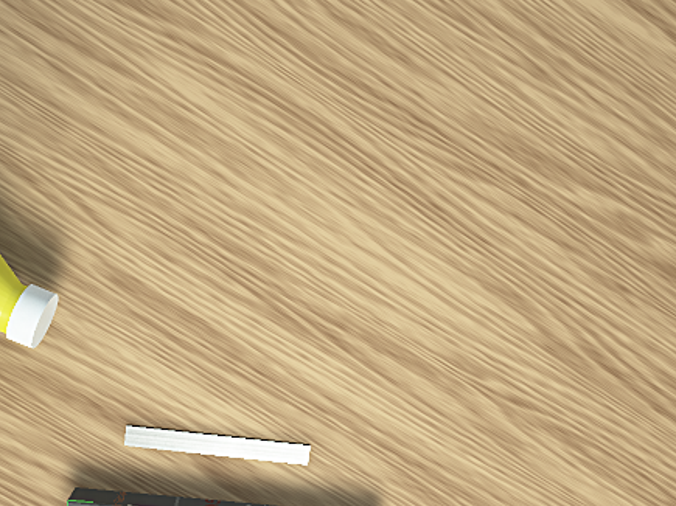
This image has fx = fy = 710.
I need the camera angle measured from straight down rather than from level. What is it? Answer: 8°
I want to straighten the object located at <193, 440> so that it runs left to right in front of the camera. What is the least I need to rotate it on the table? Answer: 8°
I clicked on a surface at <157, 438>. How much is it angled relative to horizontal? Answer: 2°
